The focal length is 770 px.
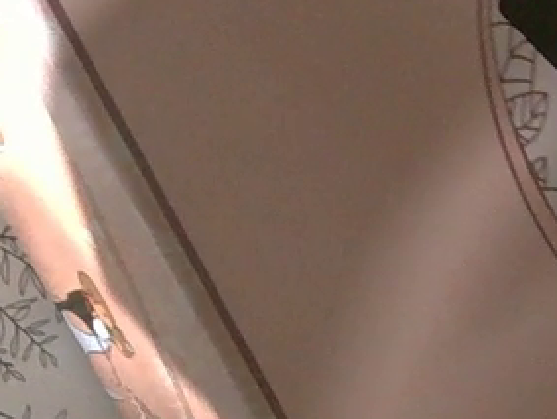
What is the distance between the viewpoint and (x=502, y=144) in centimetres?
13.0

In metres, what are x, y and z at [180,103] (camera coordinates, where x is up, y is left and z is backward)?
(0.014, 0.013, -0.103)

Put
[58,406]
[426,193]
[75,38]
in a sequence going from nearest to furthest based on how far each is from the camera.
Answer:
[75,38]
[426,193]
[58,406]

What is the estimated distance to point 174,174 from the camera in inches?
3.98

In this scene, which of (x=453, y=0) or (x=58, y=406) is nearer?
(x=453, y=0)

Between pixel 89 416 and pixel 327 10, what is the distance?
0.356ft

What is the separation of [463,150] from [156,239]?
2.14 inches

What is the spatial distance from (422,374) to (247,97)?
48mm

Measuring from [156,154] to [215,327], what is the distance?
2.4 centimetres

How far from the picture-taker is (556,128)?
13.7cm

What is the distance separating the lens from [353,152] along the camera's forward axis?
11.5 centimetres

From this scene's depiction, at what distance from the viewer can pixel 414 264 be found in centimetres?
11.7

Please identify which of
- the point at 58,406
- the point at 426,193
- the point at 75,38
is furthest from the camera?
the point at 58,406

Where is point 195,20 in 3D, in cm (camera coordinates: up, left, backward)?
(2.6, 1.1, -10.6)

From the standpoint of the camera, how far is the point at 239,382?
0.10 meters

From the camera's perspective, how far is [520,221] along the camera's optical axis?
129mm

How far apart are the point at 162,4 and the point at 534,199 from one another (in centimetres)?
7.0

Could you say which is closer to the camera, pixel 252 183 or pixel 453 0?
pixel 252 183

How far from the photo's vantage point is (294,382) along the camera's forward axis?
10.4 cm

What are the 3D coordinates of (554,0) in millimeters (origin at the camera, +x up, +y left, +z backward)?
(38, -50, -142)

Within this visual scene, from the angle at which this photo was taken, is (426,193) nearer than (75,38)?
No

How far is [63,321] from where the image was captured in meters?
0.17

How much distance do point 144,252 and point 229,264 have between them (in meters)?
0.01
